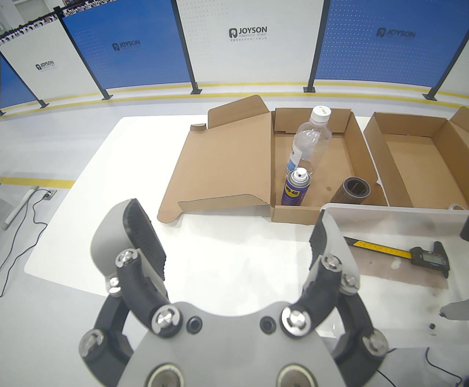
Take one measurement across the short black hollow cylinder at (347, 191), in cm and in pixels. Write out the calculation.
Actual size ~ 4.9 cm
Edges: (340, 186), (362, 201)
Apparent size = sqrt((362 - 340)**2 + (201 - 186)**2) = 27 px
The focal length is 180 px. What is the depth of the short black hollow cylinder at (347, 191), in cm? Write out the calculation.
Distance from the camera = focal length * actual size / apparent size = 180 * 4.9 / 27 = 32.7 cm
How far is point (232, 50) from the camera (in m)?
1.923
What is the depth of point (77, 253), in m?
0.399
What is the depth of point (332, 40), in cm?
168.3
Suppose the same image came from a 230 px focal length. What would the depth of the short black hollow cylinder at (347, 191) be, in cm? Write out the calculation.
Distance from the camera = focal length * actual size / apparent size = 230 * 4.9 / 27 = 41.7 cm
